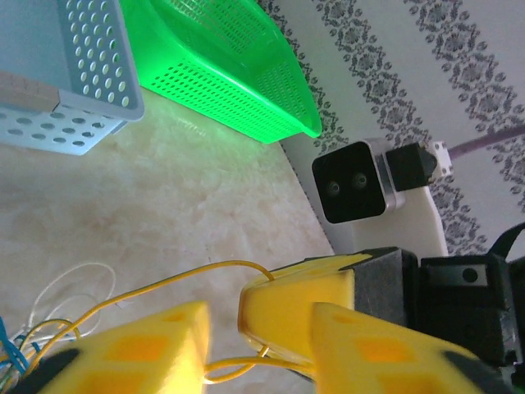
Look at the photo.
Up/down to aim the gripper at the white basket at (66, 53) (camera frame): up
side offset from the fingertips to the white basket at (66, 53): left 189 millimetres
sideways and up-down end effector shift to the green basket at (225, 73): left 38 millimetres; up 41 millimetres
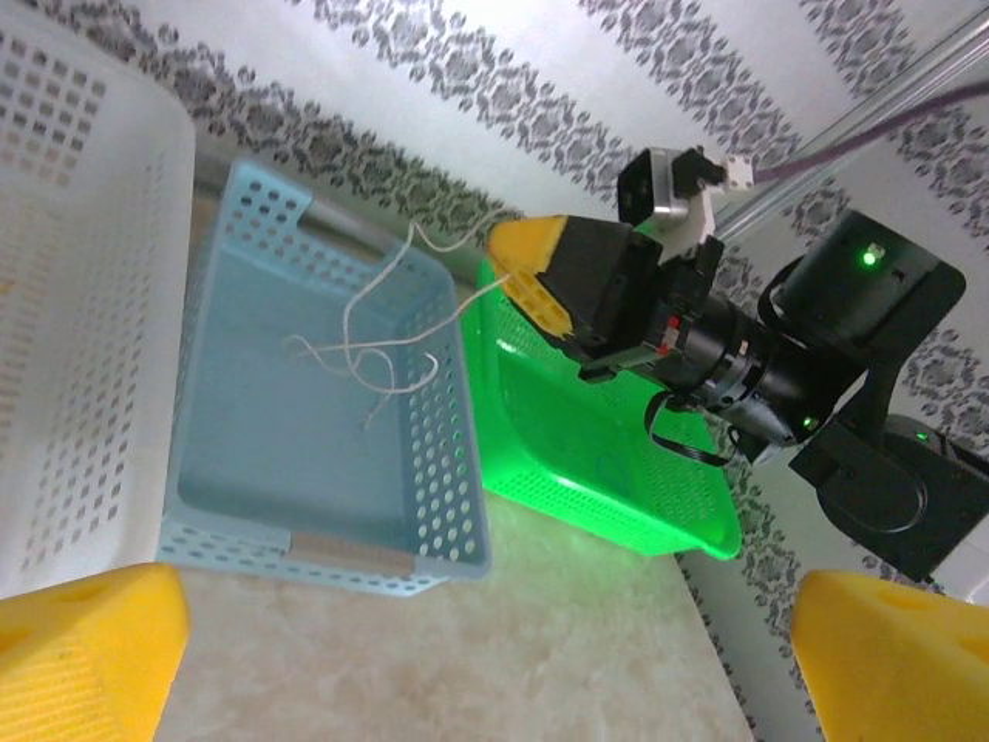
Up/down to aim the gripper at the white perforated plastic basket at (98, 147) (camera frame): up
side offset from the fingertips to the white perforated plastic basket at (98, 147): left 258 millimetres
